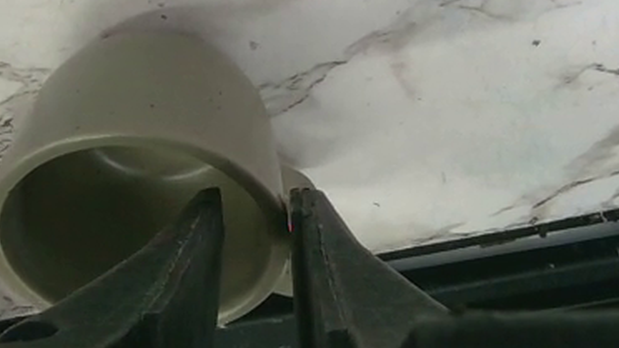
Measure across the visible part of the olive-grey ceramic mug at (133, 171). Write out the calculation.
True size ≈ 5.7 cm
Edges: (4, 158), (282, 186)
Size in the image = √((282 − 4)² + (186 − 158)²) = 279 px
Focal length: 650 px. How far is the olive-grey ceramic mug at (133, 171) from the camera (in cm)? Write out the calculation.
Distance = focal length × true size ÷ size in the image = 650 × 5.7 ÷ 279 = 13.3 cm
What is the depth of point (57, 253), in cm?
15.9
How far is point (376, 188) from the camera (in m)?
0.210
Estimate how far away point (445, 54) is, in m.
0.181
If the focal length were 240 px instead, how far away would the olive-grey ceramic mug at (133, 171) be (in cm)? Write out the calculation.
Distance = focal length × true size ÷ size in the image = 240 × 5.7 ÷ 279 = 4.9 cm
